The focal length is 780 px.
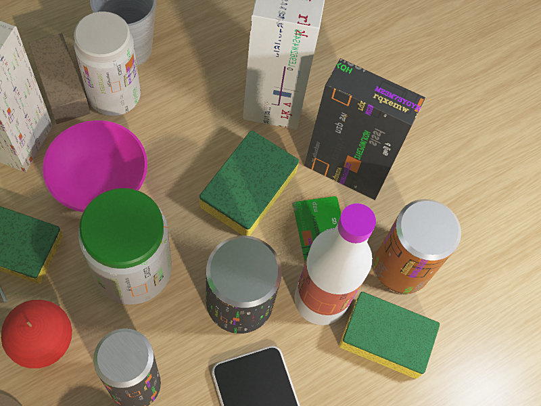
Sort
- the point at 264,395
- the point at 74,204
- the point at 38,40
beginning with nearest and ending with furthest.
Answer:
1. the point at 264,395
2. the point at 74,204
3. the point at 38,40

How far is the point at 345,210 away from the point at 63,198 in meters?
0.361

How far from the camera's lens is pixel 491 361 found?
856 millimetres

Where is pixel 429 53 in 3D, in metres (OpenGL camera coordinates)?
(0.205, 0.194, -1.013)

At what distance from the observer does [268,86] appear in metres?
0.876

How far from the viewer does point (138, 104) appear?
950 mm

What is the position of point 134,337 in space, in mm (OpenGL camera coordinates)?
(-122, -121, -702)

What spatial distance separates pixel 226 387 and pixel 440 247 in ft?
0.865

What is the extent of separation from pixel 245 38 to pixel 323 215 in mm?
260

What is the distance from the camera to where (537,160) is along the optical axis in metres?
0.961

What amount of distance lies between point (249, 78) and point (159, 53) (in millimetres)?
169

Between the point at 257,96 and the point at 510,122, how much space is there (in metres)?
0.326

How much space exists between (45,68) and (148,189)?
187mm

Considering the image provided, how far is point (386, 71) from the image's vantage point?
997 millimetres

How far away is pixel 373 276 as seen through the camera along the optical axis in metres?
0.885

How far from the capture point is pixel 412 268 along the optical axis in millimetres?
799

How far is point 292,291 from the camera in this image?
0.870 m

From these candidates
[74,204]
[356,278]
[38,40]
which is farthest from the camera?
[38,40]

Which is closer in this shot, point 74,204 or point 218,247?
point 218,247

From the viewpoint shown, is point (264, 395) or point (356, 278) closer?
point (356, 278)

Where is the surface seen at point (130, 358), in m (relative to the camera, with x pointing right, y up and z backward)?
(-0.124, -0.138, -0.694)

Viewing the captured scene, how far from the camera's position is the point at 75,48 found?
2.784 ft

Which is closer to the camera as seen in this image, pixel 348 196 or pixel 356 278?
pixel 356 278
